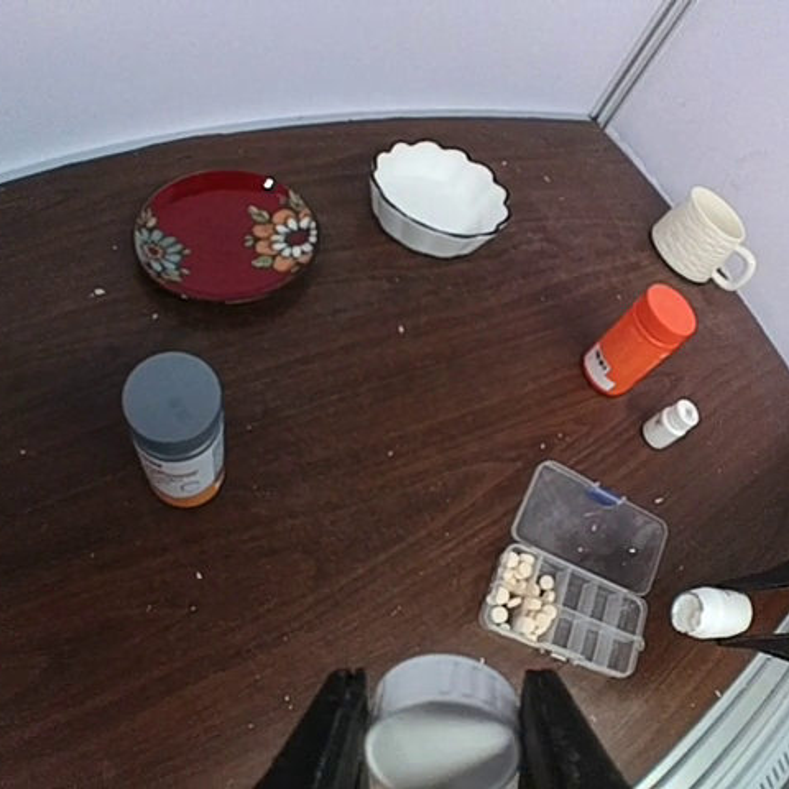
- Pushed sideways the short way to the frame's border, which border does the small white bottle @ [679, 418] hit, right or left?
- Right
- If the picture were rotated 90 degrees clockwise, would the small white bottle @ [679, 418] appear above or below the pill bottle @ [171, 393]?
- Below
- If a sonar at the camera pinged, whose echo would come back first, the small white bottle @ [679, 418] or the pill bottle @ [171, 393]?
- The pill bottle
